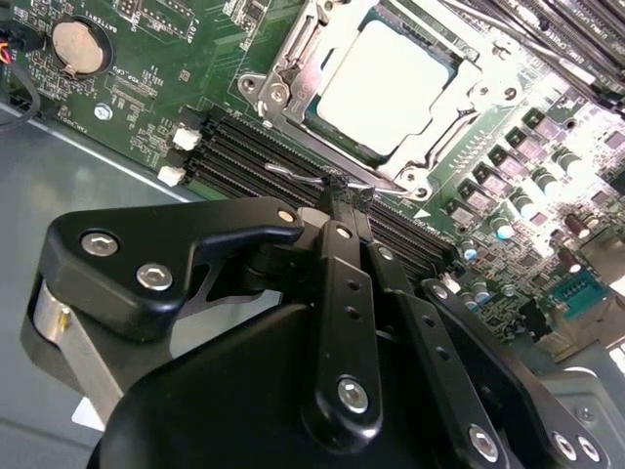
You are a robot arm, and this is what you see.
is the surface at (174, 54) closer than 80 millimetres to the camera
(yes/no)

no

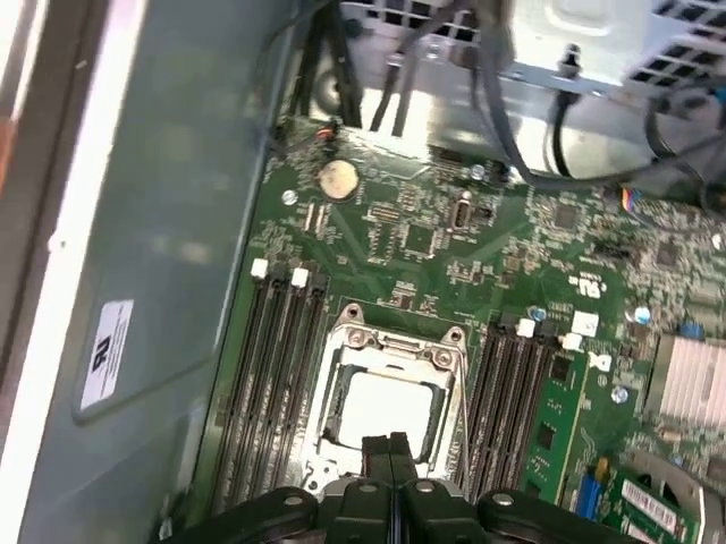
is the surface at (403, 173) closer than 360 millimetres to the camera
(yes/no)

yes

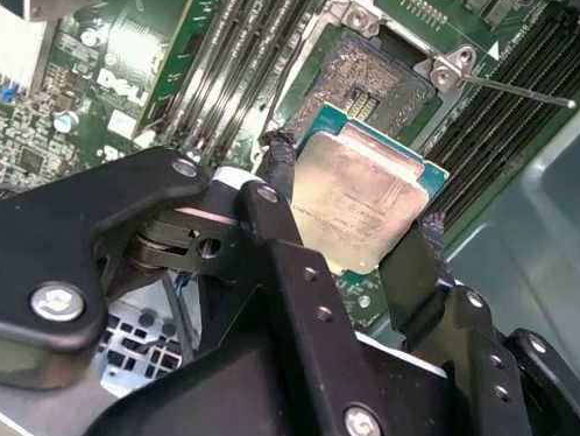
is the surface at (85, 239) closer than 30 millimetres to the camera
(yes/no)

no

